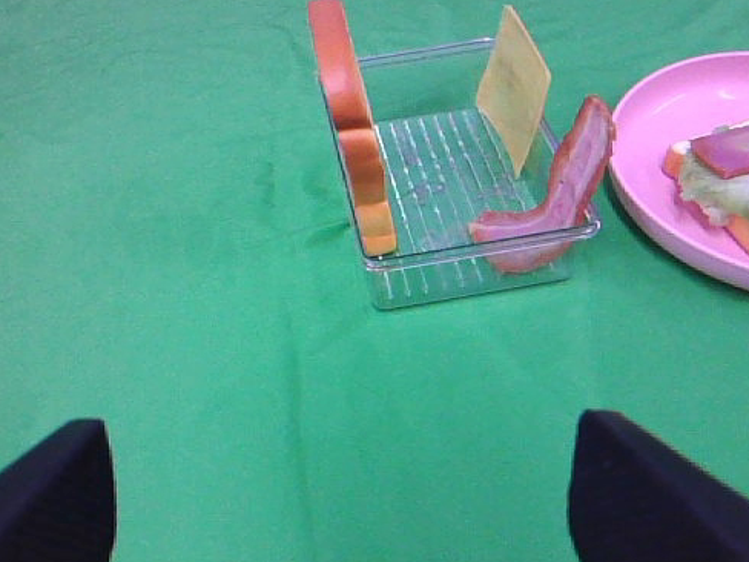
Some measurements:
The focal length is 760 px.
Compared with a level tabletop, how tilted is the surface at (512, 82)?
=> ~82°
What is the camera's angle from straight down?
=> ~39°
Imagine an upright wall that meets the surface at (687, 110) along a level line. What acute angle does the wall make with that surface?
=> ~67°
